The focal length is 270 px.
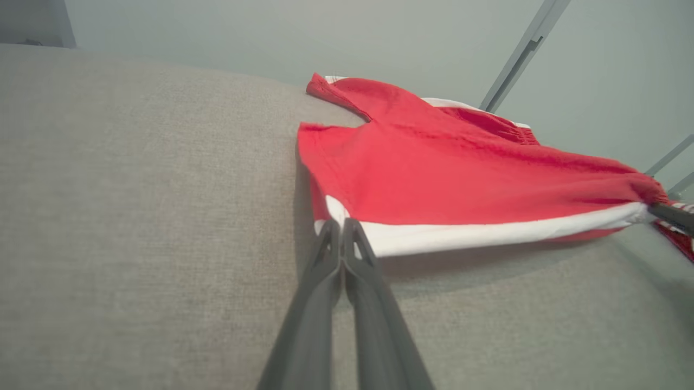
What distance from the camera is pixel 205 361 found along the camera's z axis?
10.5cm

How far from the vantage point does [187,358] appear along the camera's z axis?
0.10m

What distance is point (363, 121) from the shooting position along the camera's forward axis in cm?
28.6

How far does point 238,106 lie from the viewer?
0.800ft

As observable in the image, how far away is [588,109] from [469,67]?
19.42 inches

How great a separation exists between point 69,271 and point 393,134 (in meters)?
0.24

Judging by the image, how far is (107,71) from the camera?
0.23 meters

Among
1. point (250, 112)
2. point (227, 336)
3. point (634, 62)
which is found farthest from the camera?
point (634, 62)

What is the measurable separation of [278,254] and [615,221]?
0.891 feet

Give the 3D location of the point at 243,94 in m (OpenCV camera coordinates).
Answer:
(-0.103, -0.113, 0.264)

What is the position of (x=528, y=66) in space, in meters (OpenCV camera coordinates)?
(0.493, -0.381, 0.699)

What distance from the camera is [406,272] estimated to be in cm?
16.1

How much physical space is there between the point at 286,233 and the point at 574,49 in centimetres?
94.7

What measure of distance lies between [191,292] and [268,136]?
141mm

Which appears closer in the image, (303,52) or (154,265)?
(154,265)

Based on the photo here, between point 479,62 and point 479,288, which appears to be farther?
point 479,62

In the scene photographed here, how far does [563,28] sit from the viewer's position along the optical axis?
0.64 meters

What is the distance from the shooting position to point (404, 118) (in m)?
0.29

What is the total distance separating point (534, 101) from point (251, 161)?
91.1 cm

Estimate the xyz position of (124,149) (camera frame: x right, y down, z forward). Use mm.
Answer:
(-145, -37, 168)

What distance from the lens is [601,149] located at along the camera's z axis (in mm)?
964

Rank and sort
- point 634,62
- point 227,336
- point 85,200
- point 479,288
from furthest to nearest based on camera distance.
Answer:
1. point 634,62
2. point 479,288
3. point 85,200
4. point 227,336
